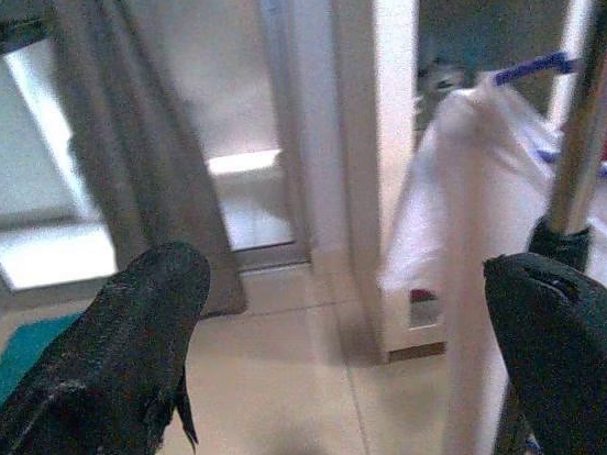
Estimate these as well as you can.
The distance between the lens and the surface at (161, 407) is 7.4 cm.
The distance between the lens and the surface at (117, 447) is 6.4 cm.
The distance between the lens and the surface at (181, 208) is 104.8 cm.
